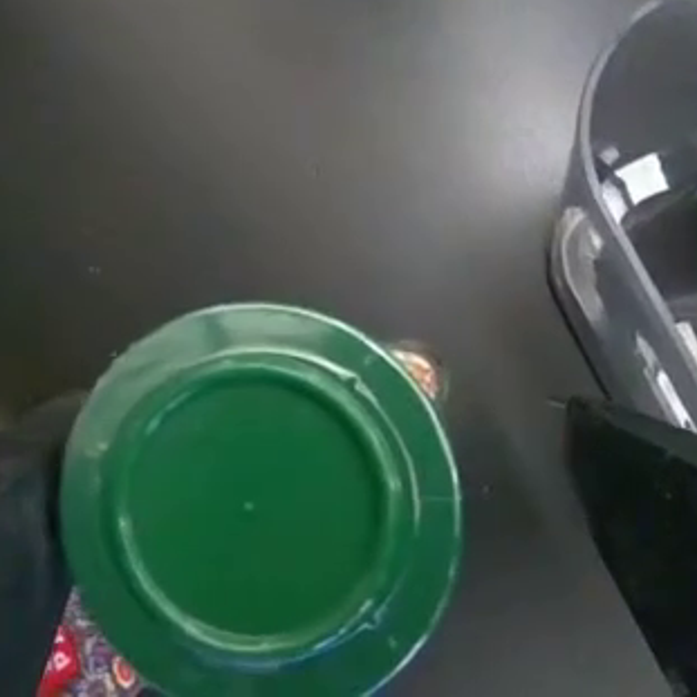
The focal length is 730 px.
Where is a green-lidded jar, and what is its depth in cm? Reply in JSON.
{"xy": [261, 496], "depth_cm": 7.7}
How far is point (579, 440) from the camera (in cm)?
10.2
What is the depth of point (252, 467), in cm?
7.7
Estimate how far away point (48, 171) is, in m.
0.208
